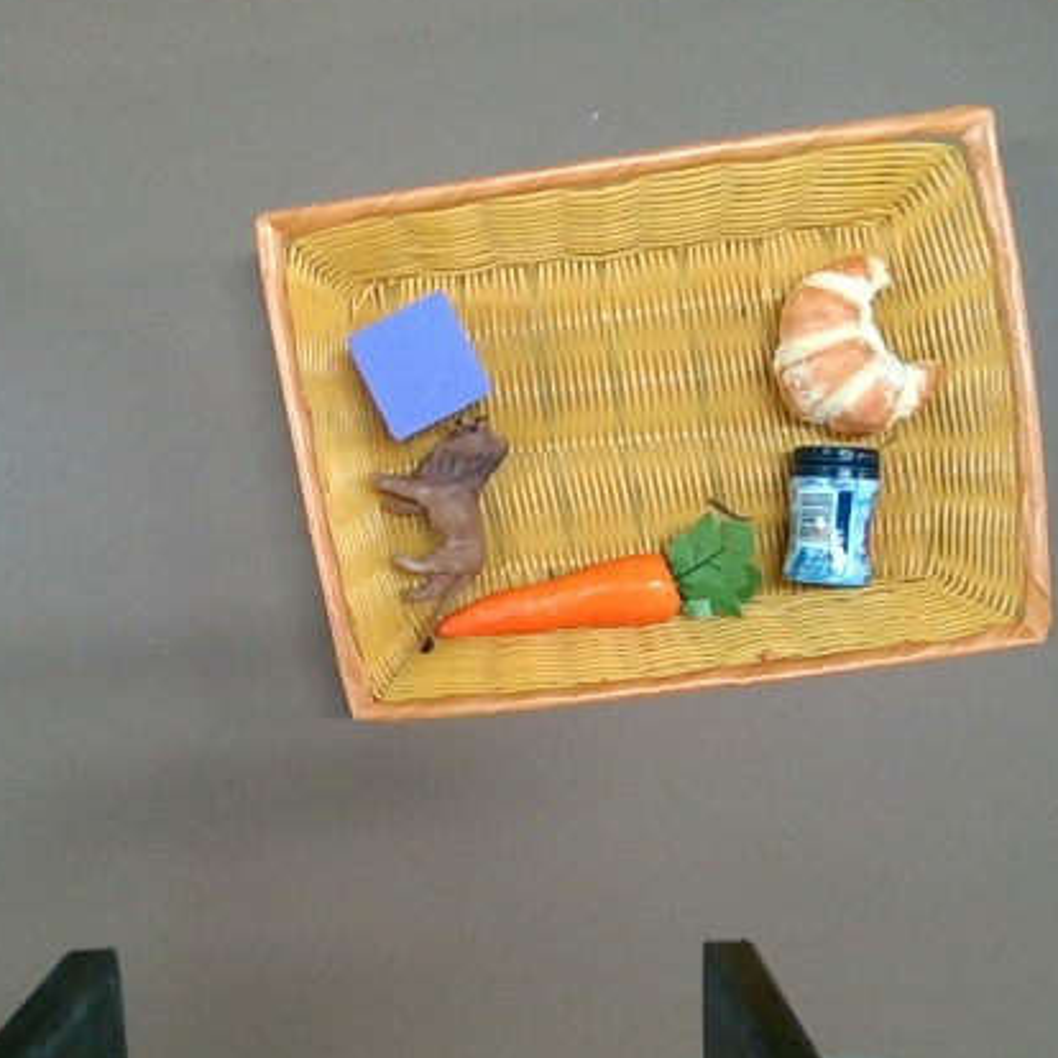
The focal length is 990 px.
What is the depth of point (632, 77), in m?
0.566
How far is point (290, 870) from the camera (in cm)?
63.0
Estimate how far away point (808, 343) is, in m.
0.549
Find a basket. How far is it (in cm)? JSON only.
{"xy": [619, 287], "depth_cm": 58.0}
